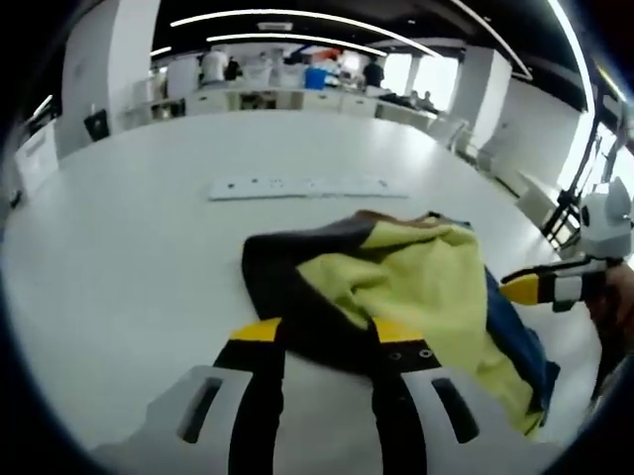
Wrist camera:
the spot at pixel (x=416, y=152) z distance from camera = 52.3 centimeters
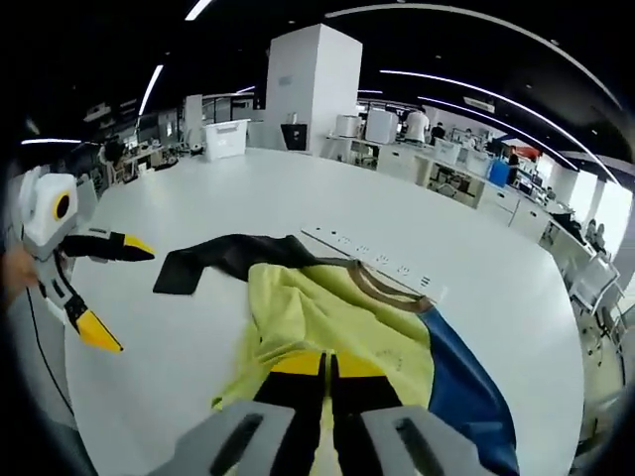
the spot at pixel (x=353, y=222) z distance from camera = 46.8 centimeters
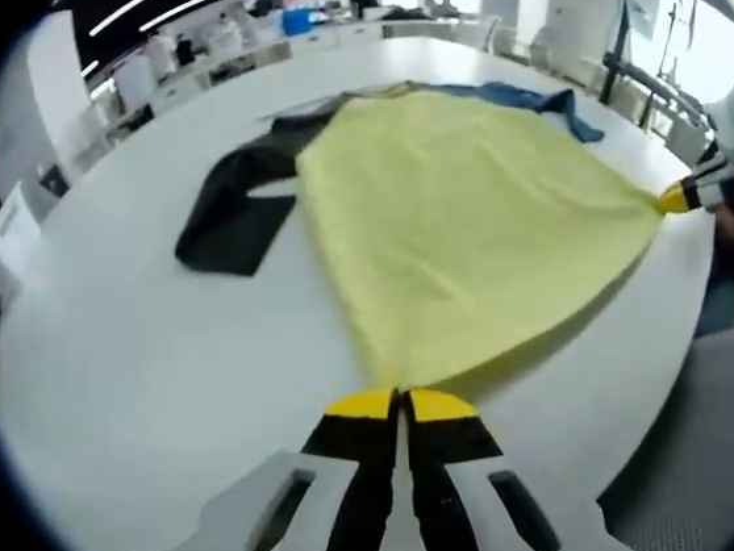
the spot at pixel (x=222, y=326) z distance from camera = 17.1 centimeters
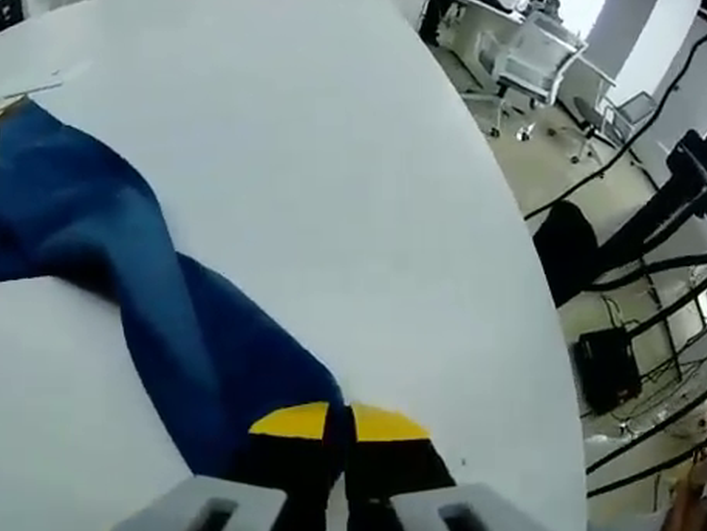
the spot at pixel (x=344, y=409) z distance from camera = 11.4 centimeters
